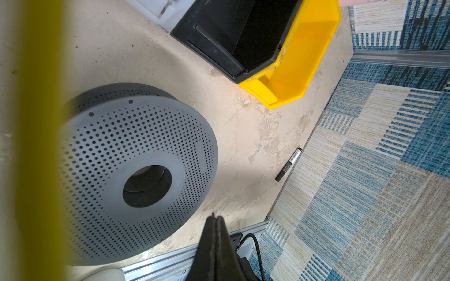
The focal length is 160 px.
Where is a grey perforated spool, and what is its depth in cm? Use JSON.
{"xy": [130, 131], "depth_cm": 14.7}
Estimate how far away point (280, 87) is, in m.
0.322
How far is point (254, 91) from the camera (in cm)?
27.5
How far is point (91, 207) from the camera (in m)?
0.151
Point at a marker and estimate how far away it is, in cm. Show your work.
Pixel: (297, 152)
Endpoints: (277, 181), (301, 148)
Apparent size = √((301 − 277)² + (181 − 148)²) = 41 px
Physical size ≈ 14.9 cm
Depth = focal length × physical size ÷ apparent size = 160 × 14.9 ÷ 41 = 58.1 cm
